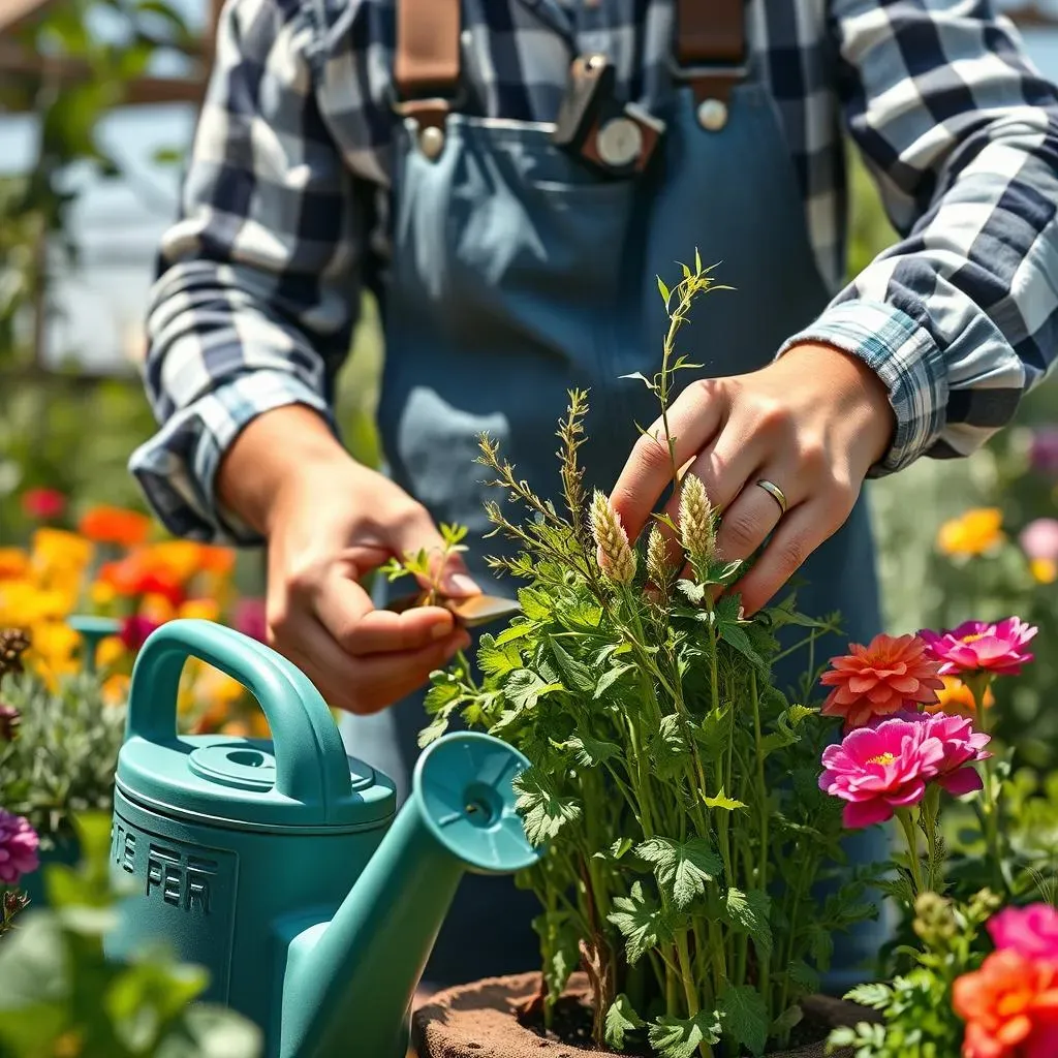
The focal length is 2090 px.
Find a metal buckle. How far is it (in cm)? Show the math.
Position in the image: (707, 71)
Opposite edges: (668, 70), (748, 71)
Apparent size = √((748 - 668)² + (71 - 70)²) = 80 px
Actual size ≈ 4.2 cm
Depth = focal length × actual size / apparent size = 2090 × 4.2 / 80 = 109.7 cm
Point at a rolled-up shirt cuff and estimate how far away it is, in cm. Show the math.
Position in the image: (204, 452)
Opposite edges: (159, 518), (277, 371)
Apparent size = √((277 - 159)² + (518 - 371)²) = 189 px
Actual size ≈ 10.1 cm
Depth = focal length × actual size / apparent size = 2090 × 10.1 / 189 = 111.7 cm
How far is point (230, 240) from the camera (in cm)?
119.7
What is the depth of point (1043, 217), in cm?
97.8
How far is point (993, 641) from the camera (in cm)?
88.1
